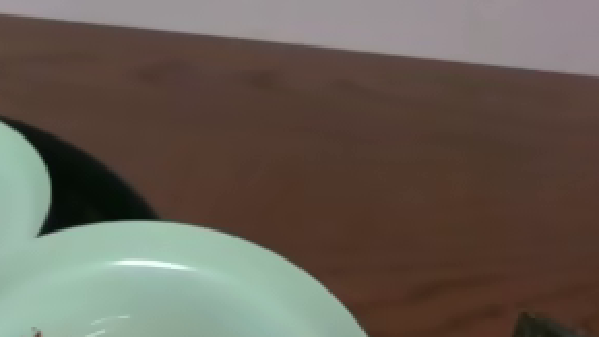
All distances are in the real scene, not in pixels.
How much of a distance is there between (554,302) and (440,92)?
255 mm

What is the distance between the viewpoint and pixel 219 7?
620 mm

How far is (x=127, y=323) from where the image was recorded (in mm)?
284

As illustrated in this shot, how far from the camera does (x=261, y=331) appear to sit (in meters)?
0.294

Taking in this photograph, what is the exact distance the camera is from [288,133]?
1.643ft

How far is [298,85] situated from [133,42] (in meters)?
0.149

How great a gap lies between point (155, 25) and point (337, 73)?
174 millimetres

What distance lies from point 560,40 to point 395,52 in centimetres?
16.2

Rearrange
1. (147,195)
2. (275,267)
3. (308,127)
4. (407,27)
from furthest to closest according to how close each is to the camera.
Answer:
(407,27)
(308,127)
(147,195)
(275,267)

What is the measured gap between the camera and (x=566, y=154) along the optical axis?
578 mm

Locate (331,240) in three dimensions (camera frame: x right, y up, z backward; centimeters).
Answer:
(1.6, -4.2, -41.1)

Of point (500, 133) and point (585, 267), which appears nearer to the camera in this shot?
point (585, 267)

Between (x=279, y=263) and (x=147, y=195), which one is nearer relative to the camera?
(x=279, y=263)

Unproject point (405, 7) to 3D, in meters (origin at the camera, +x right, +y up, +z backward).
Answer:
(0.097, 0.153, -0.656)

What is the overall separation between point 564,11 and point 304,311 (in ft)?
1.666

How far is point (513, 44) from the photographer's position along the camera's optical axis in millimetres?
699

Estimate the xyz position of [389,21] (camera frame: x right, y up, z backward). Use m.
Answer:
(0.082, 0.141, -0.661)

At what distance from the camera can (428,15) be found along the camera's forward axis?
26.16 inches

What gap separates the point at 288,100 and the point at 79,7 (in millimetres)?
221

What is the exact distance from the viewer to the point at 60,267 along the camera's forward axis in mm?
289

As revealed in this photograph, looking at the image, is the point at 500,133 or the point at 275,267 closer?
the point at 275,267

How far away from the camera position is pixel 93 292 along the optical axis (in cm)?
29.0

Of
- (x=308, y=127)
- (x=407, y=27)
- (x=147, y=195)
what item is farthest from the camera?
(x=407, y=27)
